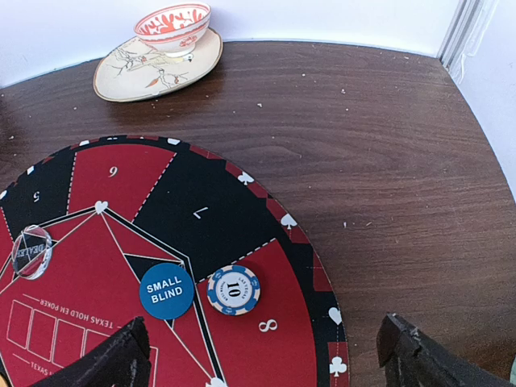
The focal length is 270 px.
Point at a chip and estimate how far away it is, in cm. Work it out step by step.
Location: (234, 285)
Opposite edges: (207, 290), (260, 290)
Span in the image = 260 - 207 = 53 px
True span ≈ 4.1 cm
Distance = focal length * true span / span in the image = 270 * 4.1 / 53 = 20.9 cm
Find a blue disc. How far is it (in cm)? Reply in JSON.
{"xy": [167, 290], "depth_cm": 20.6}
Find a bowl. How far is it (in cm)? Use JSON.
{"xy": [181, 31], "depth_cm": 30.2}
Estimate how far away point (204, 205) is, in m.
0.249
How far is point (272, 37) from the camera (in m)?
0.416
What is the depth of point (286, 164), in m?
0.273
